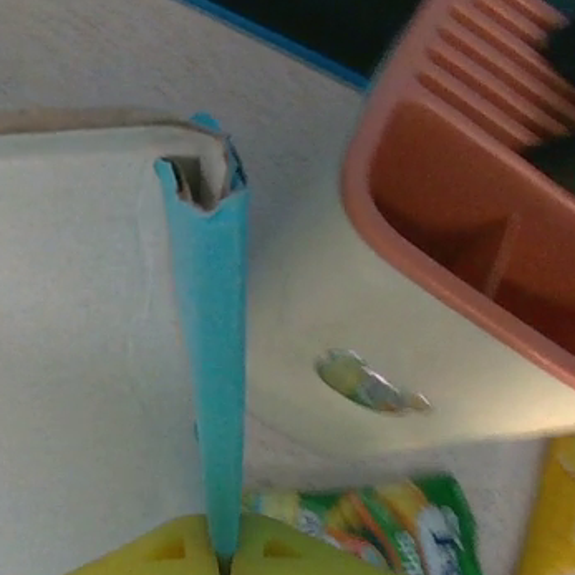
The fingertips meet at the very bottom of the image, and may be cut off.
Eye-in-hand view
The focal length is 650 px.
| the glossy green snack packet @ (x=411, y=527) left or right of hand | right |
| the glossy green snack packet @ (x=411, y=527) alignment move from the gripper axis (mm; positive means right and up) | [102, -187] |
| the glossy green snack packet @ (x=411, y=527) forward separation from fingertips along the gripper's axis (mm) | 194 |
